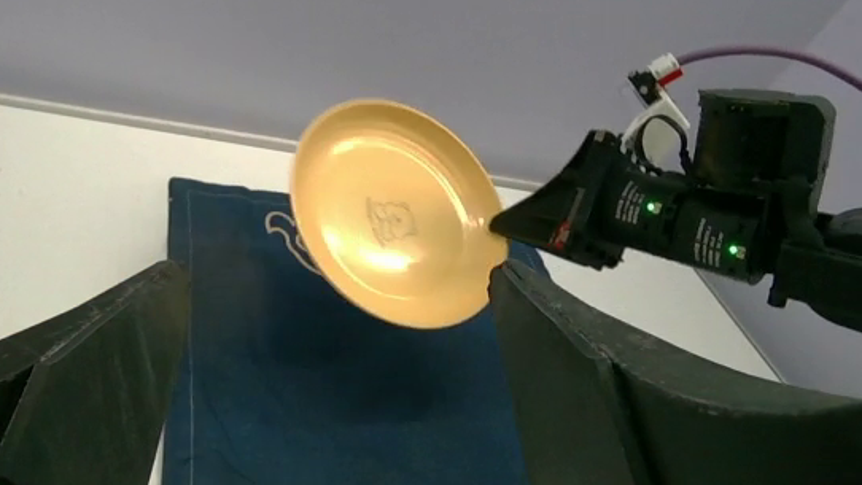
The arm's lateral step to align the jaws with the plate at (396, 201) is 3.4 cm right.
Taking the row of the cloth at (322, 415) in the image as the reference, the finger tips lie above it.
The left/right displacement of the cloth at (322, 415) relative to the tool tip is 2.8 cm left.
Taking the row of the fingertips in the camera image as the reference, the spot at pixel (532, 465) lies below it.
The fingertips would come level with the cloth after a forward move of 10.4 cm.
